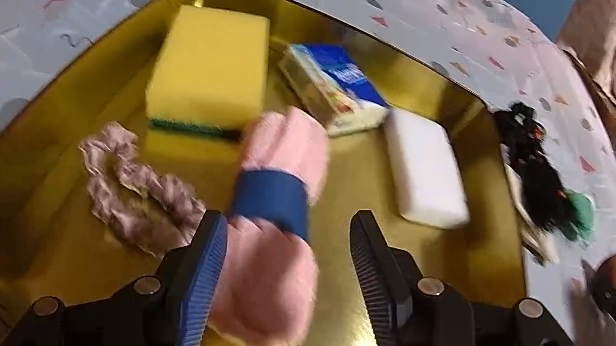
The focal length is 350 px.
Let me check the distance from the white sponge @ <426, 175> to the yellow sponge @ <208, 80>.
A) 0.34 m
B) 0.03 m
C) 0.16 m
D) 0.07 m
C)
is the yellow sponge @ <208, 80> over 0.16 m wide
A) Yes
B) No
B)
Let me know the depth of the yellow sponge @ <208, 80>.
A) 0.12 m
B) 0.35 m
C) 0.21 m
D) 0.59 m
C)
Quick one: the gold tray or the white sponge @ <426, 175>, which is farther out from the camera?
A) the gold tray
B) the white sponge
B)
